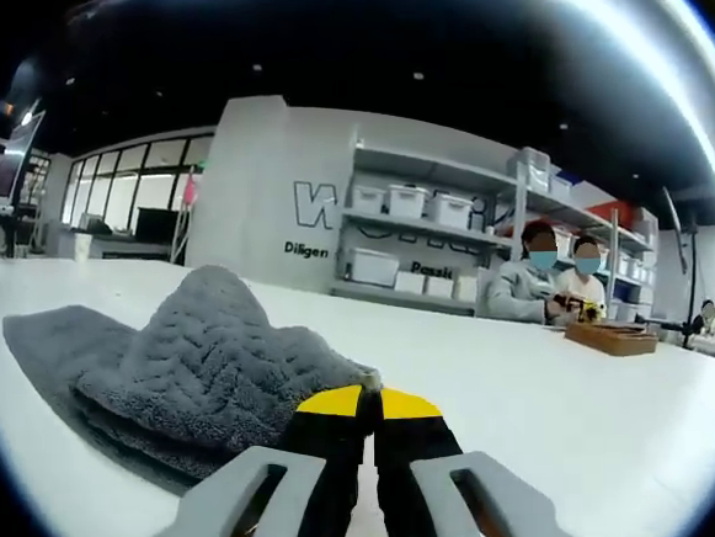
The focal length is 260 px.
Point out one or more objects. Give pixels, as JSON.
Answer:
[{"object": "grey towel", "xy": [187, 368]}]

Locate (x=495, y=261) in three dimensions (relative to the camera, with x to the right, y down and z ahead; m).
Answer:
(1.447, -0.073, 2.474)

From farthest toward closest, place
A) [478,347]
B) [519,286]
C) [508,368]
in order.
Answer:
[519,286]
[478,347]
[508,368]

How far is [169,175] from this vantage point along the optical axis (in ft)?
10.153

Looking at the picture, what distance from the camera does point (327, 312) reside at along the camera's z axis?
2.010 feet

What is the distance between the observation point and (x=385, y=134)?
100.21 inches

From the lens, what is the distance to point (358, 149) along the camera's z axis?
1.960 meters

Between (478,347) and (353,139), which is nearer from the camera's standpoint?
(478,347)

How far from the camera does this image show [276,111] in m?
2.451

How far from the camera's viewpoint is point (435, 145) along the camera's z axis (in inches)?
99.64

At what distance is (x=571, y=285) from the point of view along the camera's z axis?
128.5cm

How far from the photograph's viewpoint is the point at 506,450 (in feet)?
0.473

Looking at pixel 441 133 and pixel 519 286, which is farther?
pixel 441 133

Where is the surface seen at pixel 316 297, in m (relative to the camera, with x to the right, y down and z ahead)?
(-0.129, 0.092, 0.819)

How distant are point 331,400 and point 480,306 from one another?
1343 millimetres

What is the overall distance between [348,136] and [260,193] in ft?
3.704

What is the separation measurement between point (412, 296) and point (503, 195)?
1.460 m

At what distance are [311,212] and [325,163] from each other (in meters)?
0.548
